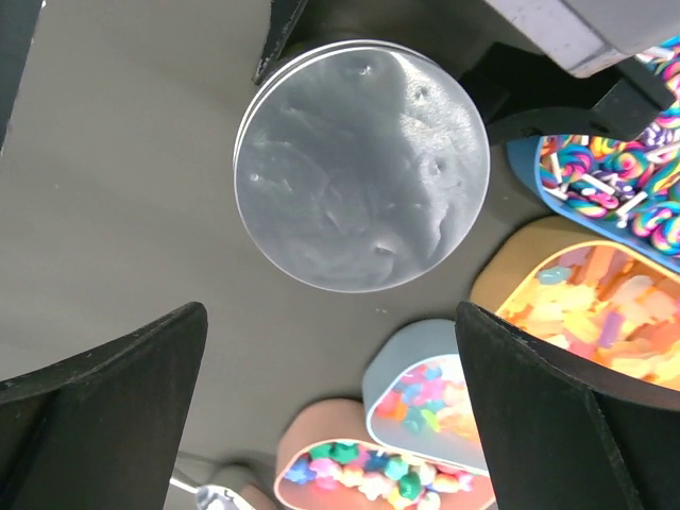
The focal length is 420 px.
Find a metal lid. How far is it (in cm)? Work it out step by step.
Position in the image: (362, 149)
Edges: (234, 166), (488, 166)
Apparent size = 488 - 234 = 254 px
Physical size ≈ 8.2 cm
Depth = focal length · physical size / apparent size = 420 · 8.2 / 254 = 13.6 cm
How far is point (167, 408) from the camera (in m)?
0.115
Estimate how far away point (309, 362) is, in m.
0.314
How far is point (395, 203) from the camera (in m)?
0.140
